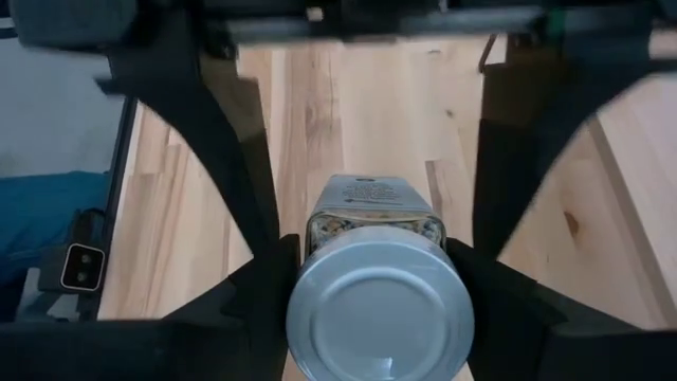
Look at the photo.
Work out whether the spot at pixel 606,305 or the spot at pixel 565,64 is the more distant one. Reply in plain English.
It would be the spot at pixel 606,305.
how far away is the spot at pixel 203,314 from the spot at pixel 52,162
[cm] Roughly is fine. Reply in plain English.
It's about 177 centimeters.
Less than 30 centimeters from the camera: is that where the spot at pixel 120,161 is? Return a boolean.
False
